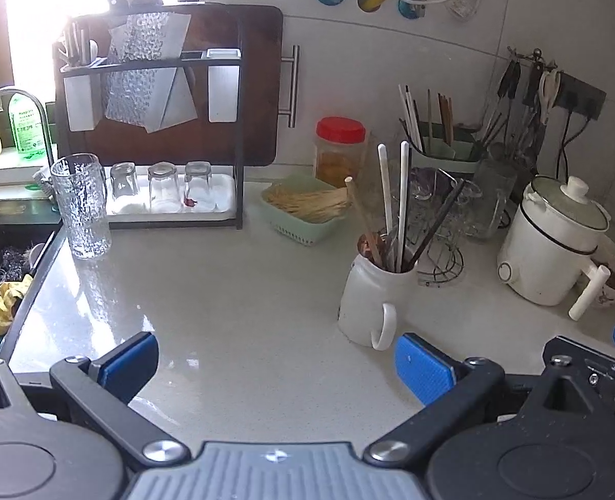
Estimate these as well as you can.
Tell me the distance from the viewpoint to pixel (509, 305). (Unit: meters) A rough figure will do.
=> The camera is 0.60 meters from pixel (509, 305).
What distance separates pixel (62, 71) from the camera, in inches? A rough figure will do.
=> Depth: 17 inches.
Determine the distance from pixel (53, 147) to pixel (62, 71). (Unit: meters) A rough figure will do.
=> Best guess: 0.22 meters.
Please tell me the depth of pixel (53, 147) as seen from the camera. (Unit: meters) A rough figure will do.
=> I'd say 0.59 meters.
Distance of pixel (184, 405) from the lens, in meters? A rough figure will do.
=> 0.40 meters, roughly.
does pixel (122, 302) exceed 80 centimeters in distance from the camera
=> no
